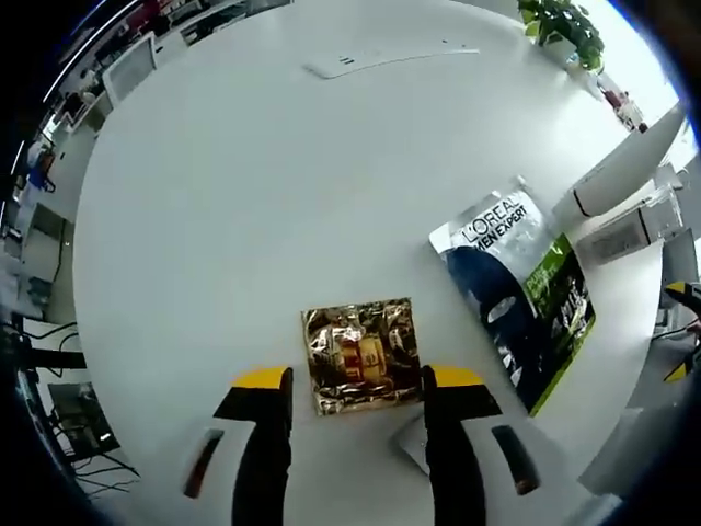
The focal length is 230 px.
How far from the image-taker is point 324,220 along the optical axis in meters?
0.142

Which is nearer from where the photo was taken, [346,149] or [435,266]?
[435,266]

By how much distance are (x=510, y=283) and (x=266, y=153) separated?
7.87 inches

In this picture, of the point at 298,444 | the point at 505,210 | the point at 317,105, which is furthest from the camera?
the point at 317,105

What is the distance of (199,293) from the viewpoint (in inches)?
5.19

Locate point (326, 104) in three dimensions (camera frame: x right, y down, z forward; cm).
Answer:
(-2.5, -14.0, 17.1)

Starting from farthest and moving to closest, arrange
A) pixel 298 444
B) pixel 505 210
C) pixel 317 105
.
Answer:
pixel 317 105 > pixel 505 210 > pixel 298 444

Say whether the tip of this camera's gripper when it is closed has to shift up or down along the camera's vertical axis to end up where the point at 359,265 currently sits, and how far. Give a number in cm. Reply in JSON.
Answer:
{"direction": "up", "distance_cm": 4.8}

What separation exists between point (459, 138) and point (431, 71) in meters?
0.121

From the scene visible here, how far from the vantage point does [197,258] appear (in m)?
0.138

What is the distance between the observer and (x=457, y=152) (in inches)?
6.14

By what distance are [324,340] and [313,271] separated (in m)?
0.041

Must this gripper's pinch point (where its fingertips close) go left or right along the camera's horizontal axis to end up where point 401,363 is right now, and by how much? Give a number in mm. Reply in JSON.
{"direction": "right", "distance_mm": 29}

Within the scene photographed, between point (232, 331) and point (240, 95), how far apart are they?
0.786ft

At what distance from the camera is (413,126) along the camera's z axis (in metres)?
0.163

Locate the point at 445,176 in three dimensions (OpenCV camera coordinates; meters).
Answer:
(0.065, -0.061, 0.150)

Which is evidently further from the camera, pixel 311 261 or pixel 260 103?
pixel 260 103

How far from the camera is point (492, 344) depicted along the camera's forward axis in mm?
120

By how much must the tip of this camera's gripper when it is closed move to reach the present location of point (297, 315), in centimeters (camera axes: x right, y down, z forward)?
(-3.1, -2.0, 0.4)

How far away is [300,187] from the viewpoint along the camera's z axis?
0.487ft

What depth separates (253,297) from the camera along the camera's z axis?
0.131 m

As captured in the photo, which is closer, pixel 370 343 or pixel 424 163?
pixel 370 343

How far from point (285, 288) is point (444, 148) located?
0.155m

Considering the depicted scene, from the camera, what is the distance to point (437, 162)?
15.3cm

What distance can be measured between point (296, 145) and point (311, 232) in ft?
0.252

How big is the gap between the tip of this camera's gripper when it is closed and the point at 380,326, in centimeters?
2.2

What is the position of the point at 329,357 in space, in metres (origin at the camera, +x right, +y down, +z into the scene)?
(-0.015, 0.054, 0.122)
